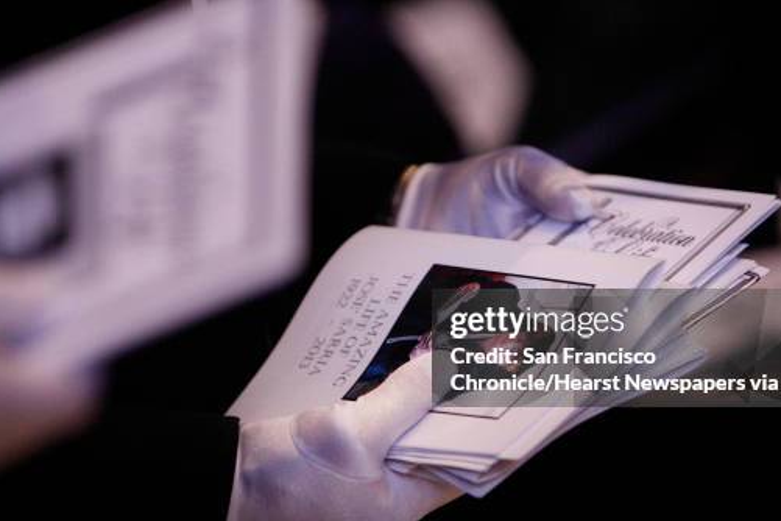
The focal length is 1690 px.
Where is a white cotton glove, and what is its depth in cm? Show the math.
Pixel: (339, 468)
Opposite edges: (237, 513), (431, 406)
Size in pixels = sqrt((431 - 237)^2 + (513 - 406)^2) = 222 px
Actual size: about 11.5 cm
Distance = focal length * actual size / size in pixels = 1690 * 11.5 / 222 = 87.5 cm
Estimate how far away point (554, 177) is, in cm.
103.6
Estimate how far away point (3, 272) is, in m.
0.779
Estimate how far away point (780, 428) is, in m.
0.889
